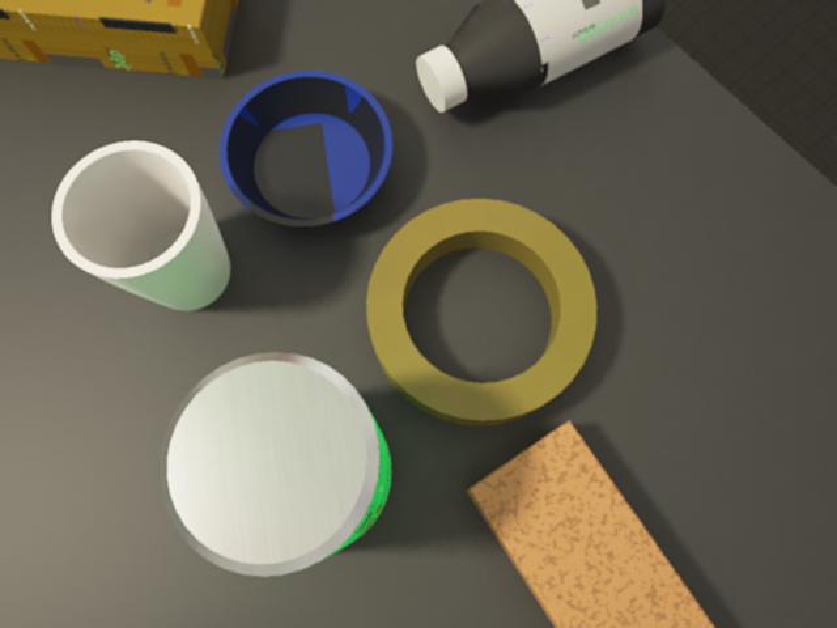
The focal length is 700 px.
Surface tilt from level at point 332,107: 59°
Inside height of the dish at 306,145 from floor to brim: 21 mm
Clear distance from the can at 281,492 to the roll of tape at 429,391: 20 mm
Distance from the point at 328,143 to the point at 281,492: 214 mm
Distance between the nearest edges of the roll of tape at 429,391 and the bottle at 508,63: 52 mm
